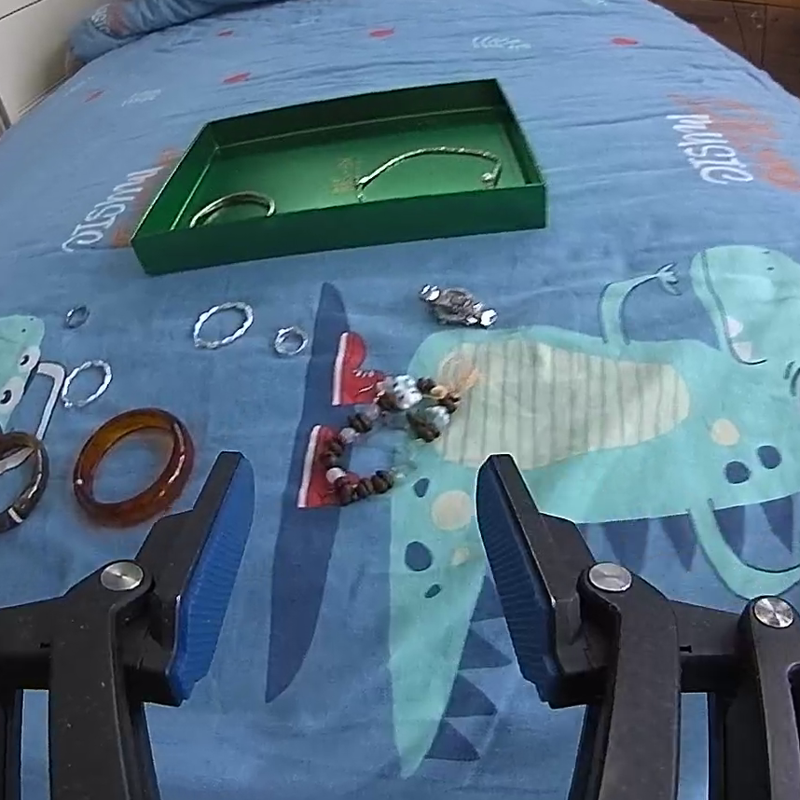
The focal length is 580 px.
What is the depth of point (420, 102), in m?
0.54
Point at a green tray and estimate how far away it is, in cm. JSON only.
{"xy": [302, 157], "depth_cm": 52.1}
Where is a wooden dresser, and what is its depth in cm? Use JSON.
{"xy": [794, 34], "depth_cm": 124.3}
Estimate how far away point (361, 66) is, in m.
0.73
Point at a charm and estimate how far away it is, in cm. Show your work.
Pixel: (457, 308)
Edges: (426, 303), (493, 309)
Size in pixels = sqrt((493 - 426)^2 + (309 - 303)^2) = 67 px
True size ≈ 3.9 cm
Depth = focal length * true size / size in pixels = 580 * 3.9 / 67 = 33.8 cm
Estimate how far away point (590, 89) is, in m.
0.56
